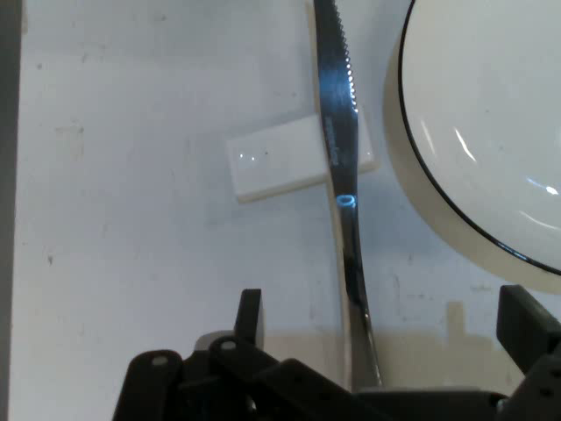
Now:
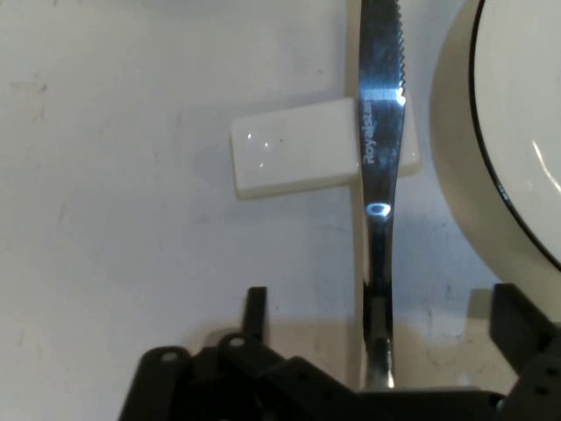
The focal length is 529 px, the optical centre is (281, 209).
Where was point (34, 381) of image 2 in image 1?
[97, 360]
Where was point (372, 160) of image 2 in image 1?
[336, 162]
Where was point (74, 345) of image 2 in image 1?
[124, 328]
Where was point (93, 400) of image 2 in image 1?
hidden
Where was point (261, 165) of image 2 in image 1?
[252, 175]
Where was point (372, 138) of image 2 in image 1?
[334, 144]
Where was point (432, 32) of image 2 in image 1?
[380, 53]
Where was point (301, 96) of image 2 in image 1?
[281, 115]
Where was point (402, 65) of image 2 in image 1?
[355, 84]
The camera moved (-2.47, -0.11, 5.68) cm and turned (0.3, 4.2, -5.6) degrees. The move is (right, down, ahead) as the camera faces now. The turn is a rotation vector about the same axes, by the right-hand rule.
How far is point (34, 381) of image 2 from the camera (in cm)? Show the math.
Match in image 1: (97, 360)
Lens distortion: small
Corrected for the turn = (97, 360) rotated by (-0.3, -4.2, 5.6) degrees = (37, 346)
Parallax in y = 346 - 381 = -35 px
Pixels from centre = 346 - 209 = 137 px
Depth = (focal length * move down - pixels from centre * move ahead) / parallax = (529 * (-0.11) - 137 * 5.68) / (-35) = (-58.19 - 778.16) / (-35) = -836.35 / (-35) = 23.9 cm
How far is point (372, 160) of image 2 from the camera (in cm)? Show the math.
Match in image 1: (336, 162)
Lens distortion: small
Corrected for the turn = (336, 162) rotated by (-0.3, -4.2, 5.6) degrees = (301, 169)
Parallax in x = 301 - 372 = -71 px
Pixels from centre = 301 - 281 = 20 px
Depth = (focal length * move right - pixels from centre * move ahead) / parallax = (529 * (-2.47) - 20 * 5.68) / (-71) = (-1306.63 - 113.6) / (-71) = -1420.23 / (-71) = 20.0 cm
